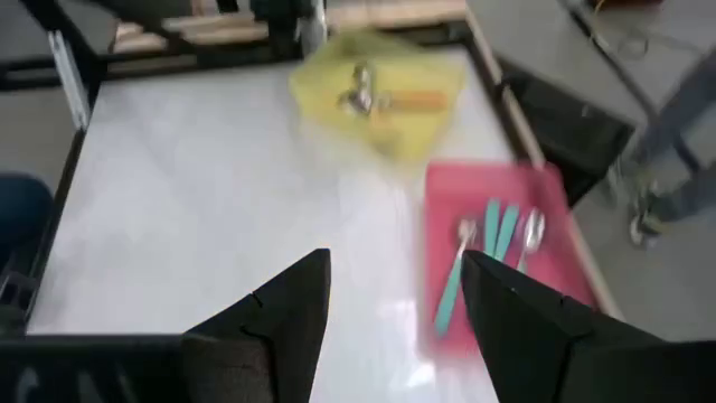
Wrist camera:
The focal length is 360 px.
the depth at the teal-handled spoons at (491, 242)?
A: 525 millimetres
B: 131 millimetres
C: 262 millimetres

A

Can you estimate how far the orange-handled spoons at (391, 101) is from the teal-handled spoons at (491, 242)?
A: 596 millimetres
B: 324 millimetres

B

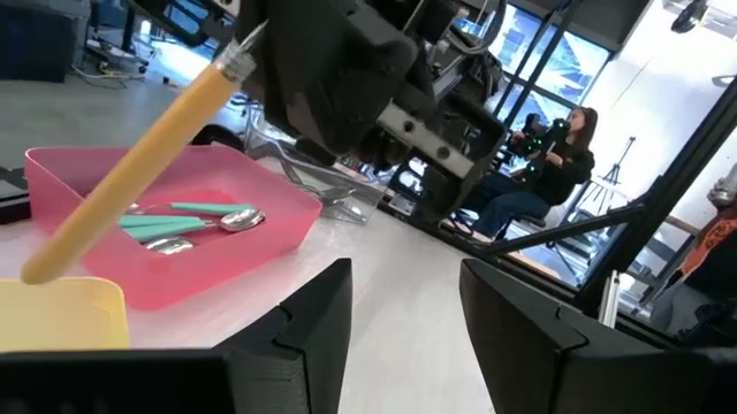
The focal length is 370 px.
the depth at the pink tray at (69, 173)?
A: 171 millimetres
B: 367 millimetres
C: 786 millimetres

B

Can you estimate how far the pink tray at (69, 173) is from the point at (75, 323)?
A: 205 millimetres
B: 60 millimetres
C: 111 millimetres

A

